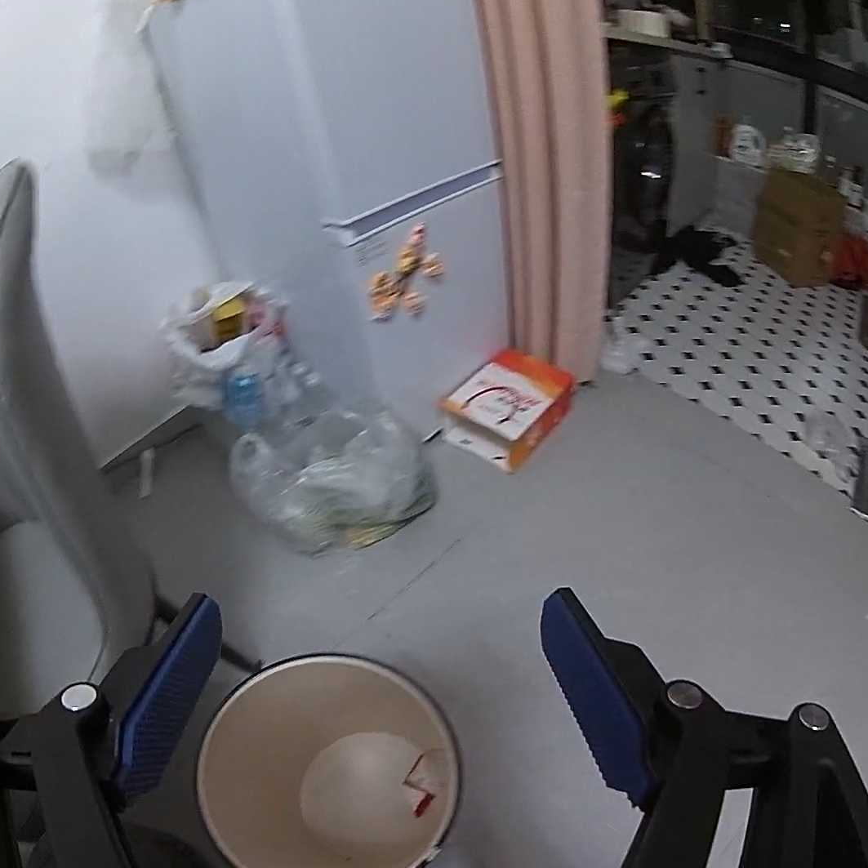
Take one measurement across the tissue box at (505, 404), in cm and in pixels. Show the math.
Real size ~ 22.0 cm
Edge pixels: (473, 375), (543, 438)
Apparent size = sqrt((543 - 473)**2 + (438 - 375)**2) = 94 px
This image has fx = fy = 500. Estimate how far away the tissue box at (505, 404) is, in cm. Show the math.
Depth = focal length * real size / apparent size = 500 * 22.0 / 94 = 117.0 cm
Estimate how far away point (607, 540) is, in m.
0.923
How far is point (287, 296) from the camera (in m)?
1.025
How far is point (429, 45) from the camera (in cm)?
65.0
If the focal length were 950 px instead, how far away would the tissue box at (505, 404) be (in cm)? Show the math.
Depth = focal length * real size / apparent size = 950 * 22.0 / 94 = 222.3 cm
